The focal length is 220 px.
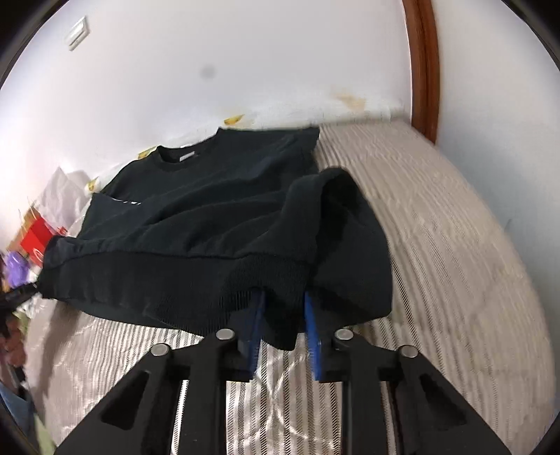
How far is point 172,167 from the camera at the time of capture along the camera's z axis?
1.197 feet

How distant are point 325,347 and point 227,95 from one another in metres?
0.50

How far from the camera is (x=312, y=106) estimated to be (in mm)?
384

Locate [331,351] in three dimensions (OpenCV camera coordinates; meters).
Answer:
(0.018, 0.043, 0.072)

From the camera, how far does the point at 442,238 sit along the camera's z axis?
179 mm

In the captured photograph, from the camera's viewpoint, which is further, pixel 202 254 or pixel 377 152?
pixel 377 152

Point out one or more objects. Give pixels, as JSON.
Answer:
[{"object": "sleeve", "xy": [350, 224]}]

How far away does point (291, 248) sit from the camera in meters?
0.13

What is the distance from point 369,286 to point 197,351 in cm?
10.6

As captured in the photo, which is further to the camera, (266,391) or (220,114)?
(220,114)

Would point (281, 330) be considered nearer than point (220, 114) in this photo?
Yes

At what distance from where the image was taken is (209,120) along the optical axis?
42.9 cm

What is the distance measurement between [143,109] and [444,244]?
635mm

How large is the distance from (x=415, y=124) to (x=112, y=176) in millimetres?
811

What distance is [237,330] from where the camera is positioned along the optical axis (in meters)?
0.08

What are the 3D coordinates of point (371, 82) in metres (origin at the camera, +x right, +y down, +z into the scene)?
(0.199, -0.351, 0.364)

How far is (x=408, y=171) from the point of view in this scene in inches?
10.01

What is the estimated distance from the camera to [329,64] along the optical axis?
34.1 cm
